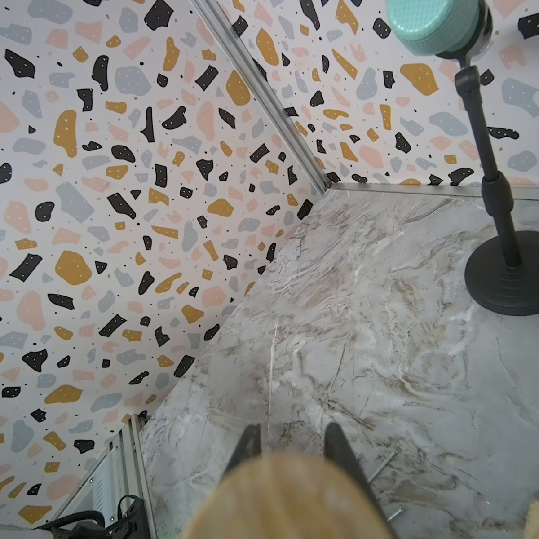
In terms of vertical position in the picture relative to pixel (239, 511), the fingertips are further up.
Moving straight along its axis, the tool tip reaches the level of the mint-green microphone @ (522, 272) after 26.4 cm.
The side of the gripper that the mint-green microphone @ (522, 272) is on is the right.
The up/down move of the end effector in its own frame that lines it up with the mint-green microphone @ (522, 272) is 8.0 cm down.
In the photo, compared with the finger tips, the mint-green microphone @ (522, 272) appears higher.
